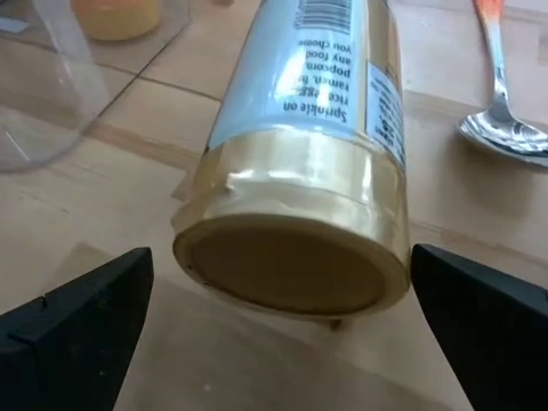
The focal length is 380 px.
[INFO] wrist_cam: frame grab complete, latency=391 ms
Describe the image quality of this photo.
Slightly soft, with bright reflections

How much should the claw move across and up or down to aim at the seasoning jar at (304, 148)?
0 millimetres right and 38 millimetres up, roughly.

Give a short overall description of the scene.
A shiny gold-toned container with a pale blue label lies on a light wooden surface between two black gripper fingers. A metal spoon with an orange handle is at the upper right. Something clear and see-through is at the upper left, near a yellowish round object.

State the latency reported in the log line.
391 ms

